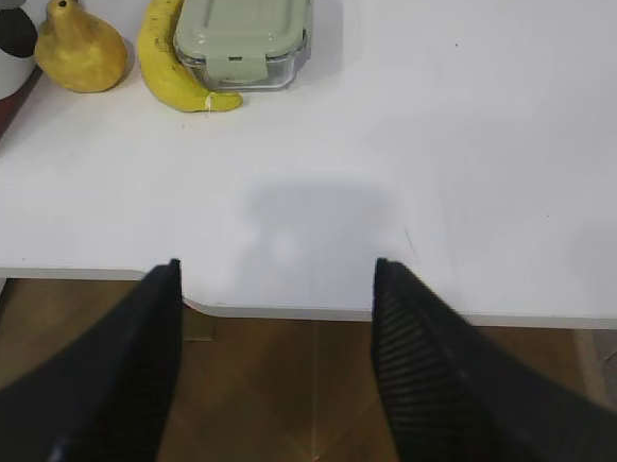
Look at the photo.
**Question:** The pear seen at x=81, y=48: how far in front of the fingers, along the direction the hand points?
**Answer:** 33.8 cm more.

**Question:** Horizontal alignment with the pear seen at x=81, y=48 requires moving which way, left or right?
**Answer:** Hmm, left.

